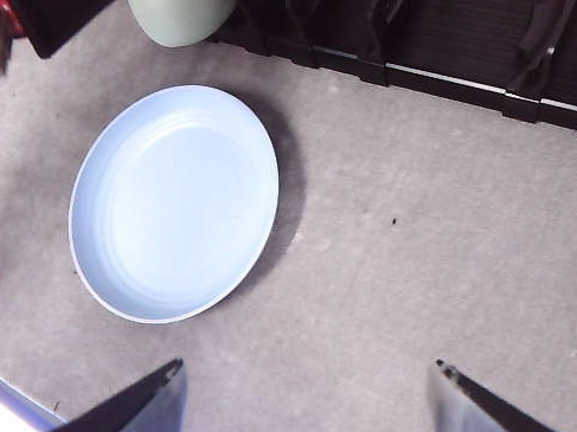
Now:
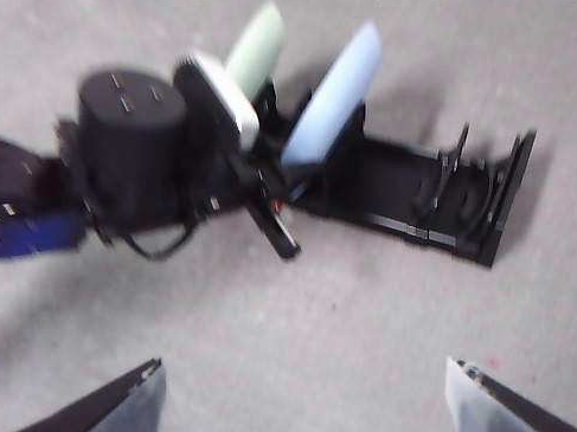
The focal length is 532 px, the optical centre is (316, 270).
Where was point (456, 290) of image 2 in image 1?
out of view
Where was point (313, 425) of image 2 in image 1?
[365, 384]
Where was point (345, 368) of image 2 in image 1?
[408, 309]
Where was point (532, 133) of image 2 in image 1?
out of view
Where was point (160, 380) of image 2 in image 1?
on the gripper
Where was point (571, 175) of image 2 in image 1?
out of view
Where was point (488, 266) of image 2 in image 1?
out of view
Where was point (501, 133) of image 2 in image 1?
out of view
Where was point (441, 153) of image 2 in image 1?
out of view
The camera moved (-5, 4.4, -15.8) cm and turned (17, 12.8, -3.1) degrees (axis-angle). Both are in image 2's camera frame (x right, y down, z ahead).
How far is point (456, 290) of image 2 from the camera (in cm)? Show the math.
In image 1: out of view, so can't triangulate
Estimated depth ~ 53.5 cm
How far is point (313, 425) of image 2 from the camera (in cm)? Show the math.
In image 1: (365, 384)
Lens distortion: small
Without the rotation = (365, 384) rotated by (-17, -12.8, 3.1) degrees = (232, 567)
Parallax in y = 567 - 425 = 142 px
Pixels from centre = 567 - 270 = 297 px
Depth = (focal length * move down - pixels from centre * move ahead) / parallax = (532 * 4.4 - 297 * (-15.8)) / 142 = (2340.8 - (-4692.6)) / 142 = 7033.4 / 142 = 49.5 cm
